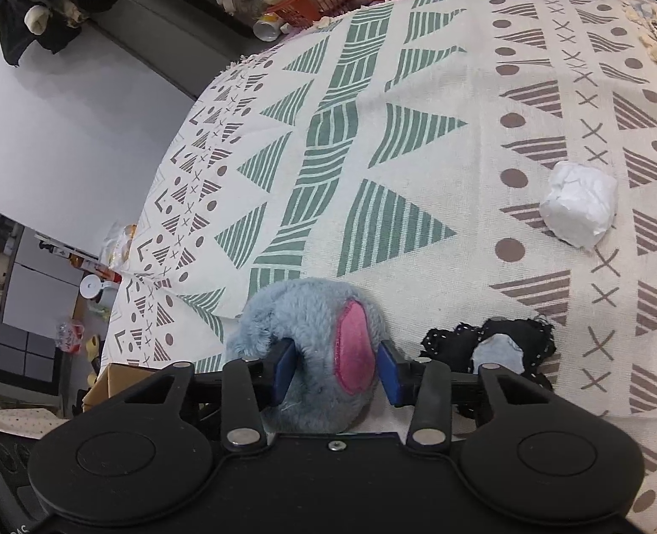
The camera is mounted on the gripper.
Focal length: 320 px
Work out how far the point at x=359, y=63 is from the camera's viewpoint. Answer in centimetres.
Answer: 27.8 centimetres
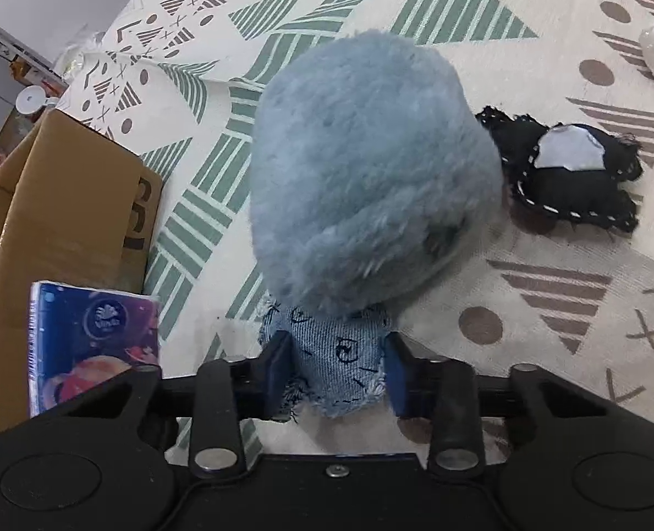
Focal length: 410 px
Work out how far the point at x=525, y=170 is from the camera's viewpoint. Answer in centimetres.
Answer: 12.1 centimetres
